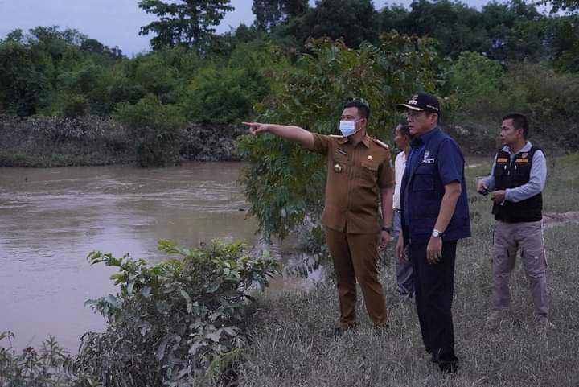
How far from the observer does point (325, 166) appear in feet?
25.2

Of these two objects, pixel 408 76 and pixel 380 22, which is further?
pixel 380 22

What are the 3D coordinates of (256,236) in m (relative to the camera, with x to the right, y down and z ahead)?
(-0.61, 0.79, 12.09)

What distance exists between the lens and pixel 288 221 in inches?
313

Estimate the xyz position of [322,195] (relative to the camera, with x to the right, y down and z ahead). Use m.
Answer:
(0.39, 0.02, 7.93)

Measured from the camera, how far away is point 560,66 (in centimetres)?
1258

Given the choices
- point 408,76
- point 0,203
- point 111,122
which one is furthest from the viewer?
point 111,122

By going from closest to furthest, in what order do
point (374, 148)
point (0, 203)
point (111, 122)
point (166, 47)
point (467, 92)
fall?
point (374, 148) < point (0, 203) < point (111, 122) < point (467, 92) < point (166, 47)

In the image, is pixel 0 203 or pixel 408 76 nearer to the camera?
pixel 408 76

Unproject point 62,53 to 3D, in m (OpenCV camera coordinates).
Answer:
(-12.69, -7.82, 36.91)

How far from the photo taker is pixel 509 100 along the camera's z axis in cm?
3434

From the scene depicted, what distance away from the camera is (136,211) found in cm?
1531

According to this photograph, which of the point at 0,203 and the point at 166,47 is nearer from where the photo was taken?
the point at 0,203

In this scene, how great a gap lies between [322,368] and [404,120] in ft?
14.9

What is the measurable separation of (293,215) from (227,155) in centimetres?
2148

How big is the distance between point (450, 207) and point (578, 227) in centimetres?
612

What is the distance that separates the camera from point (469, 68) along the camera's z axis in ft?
122

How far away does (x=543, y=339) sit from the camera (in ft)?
14.7

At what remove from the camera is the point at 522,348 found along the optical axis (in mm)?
4332

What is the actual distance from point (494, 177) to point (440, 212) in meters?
1.40

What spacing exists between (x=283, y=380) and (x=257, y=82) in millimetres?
28220

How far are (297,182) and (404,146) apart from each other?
2.01 meters

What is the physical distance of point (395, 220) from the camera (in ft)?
21.6
